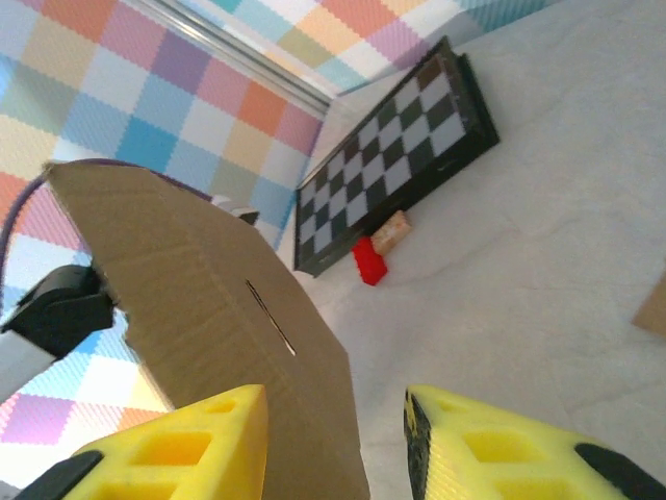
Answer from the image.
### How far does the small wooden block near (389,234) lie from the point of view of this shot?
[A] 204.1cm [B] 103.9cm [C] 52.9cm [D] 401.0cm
C

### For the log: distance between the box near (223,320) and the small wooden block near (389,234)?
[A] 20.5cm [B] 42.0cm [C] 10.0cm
B

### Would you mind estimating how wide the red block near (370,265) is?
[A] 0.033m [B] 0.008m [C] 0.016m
A

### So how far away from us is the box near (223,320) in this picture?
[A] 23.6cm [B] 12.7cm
B

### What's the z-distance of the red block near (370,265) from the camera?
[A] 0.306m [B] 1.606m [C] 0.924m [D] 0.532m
D

